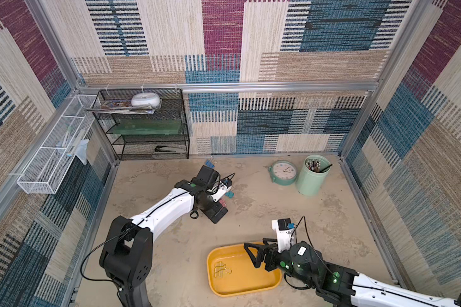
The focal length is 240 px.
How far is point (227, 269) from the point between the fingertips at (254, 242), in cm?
18.3
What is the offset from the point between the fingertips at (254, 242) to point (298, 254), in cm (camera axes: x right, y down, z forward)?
8.0, -2.0, -18.4
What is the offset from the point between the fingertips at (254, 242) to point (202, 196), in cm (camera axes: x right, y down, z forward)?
-15.7, -15.1, -7.6
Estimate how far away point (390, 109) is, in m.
0.92
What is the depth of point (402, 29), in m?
0.81
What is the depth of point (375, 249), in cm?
92.6
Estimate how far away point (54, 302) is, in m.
0.81
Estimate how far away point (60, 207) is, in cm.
85.1
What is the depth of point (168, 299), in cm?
81.3
